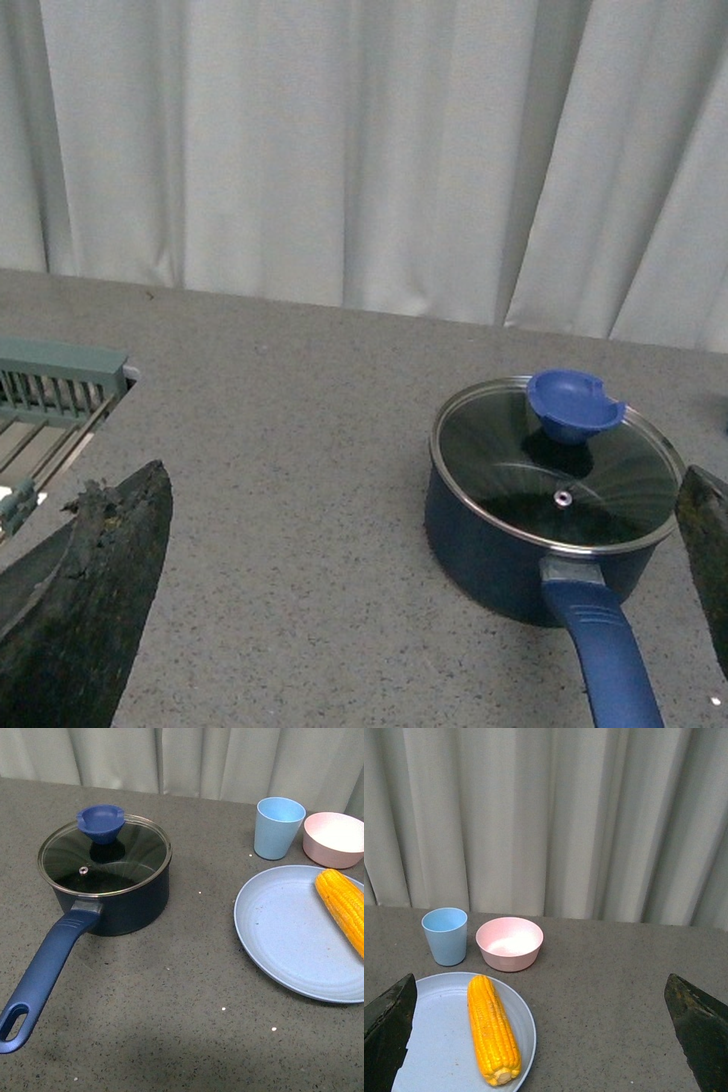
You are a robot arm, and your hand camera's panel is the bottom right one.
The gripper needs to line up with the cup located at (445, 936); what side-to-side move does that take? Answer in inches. About 4.5 in left.
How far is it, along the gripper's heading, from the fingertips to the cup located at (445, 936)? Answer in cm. 33.0 cm.
